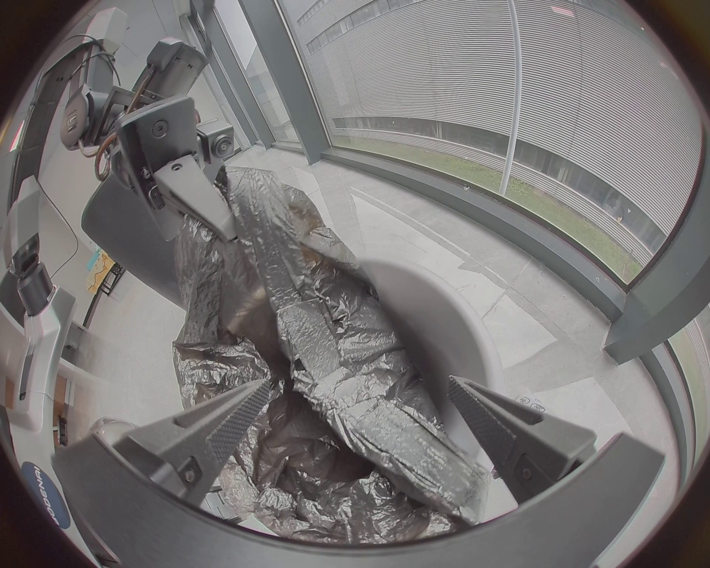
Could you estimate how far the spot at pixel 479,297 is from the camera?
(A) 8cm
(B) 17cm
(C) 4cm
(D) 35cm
(D)

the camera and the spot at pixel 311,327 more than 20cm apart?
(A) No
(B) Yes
(A)

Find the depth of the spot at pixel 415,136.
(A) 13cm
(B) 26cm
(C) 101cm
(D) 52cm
(D)

